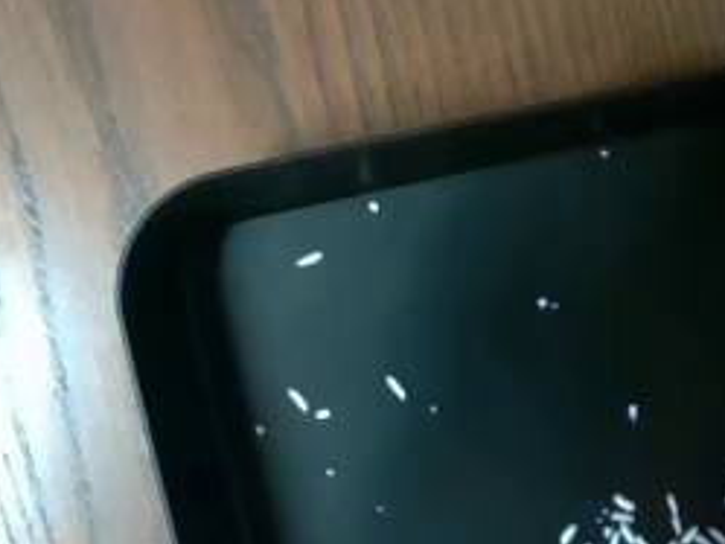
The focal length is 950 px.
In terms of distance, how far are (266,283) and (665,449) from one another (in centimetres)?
11.1

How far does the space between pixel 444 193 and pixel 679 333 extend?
7.1 centimetres

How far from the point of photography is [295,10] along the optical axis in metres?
0.234

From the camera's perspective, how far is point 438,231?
0.235 metres

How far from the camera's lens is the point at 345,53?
0.772ft

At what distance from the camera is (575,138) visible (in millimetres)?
231

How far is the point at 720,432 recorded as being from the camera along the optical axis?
9.57 inches

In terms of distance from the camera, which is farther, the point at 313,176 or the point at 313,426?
the point at 313,426

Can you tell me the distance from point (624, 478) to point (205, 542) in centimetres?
10.7

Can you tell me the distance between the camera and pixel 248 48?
233 mm

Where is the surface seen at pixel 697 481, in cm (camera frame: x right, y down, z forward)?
(8.7, 5.4, 24.3)

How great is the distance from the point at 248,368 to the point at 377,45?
3.39 inches

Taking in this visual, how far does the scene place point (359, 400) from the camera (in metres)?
0.236

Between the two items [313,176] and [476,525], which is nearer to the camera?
[313,176]

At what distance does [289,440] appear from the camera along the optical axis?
235mm

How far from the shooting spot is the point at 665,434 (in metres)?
0.242

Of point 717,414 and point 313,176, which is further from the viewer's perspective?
point 717,414

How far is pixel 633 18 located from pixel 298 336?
0.384ft

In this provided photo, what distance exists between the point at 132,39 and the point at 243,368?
0.084 m

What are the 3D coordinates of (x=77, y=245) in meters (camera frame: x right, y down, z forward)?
(-0.069, -0.006, 0.232)

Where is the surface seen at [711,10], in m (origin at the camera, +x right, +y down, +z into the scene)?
(0.090, -0.068, 0.242)
